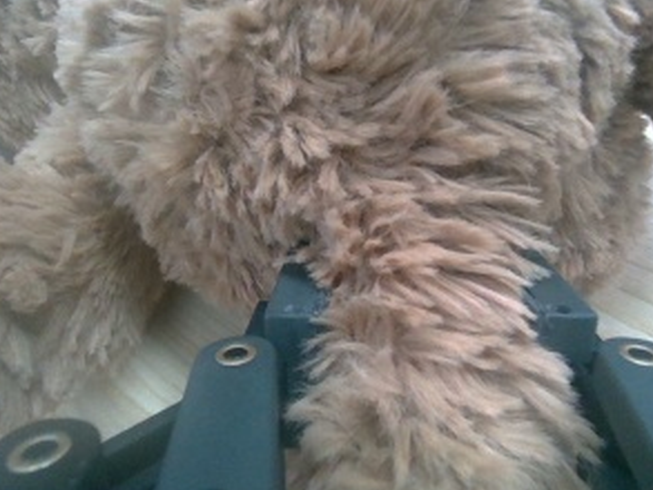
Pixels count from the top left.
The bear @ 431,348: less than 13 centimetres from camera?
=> Yes
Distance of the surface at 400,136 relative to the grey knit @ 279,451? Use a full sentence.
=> I can't tell, because I don't see any grey knit.
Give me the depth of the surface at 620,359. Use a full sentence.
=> The depth of the surface at 620,359 is 6.6 centimetres.
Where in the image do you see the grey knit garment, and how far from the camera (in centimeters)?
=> No grey knit garment in view, so I can't say.
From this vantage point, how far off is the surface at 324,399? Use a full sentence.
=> The distance between the lens and the surface at 324,399 is 7.0 centimetres.
